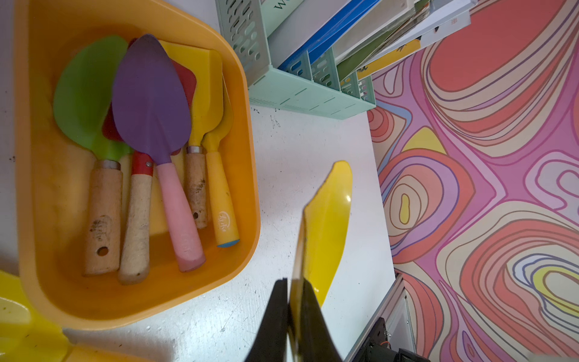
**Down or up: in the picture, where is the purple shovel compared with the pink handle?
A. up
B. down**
A

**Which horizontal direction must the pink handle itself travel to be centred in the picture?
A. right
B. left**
A

